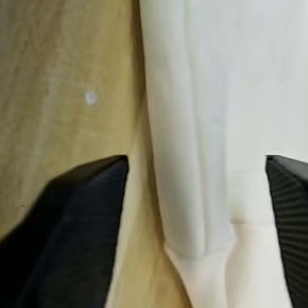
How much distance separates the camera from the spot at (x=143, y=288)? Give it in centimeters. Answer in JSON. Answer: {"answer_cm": 13}
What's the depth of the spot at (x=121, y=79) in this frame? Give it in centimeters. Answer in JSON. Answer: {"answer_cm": 12}
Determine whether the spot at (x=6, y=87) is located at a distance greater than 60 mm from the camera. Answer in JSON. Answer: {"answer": true}
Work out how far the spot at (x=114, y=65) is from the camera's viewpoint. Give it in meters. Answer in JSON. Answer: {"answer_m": 0.12}
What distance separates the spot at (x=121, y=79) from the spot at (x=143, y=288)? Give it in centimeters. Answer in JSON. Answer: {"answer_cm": 8}
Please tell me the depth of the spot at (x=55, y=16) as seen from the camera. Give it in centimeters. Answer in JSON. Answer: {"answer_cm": 10}
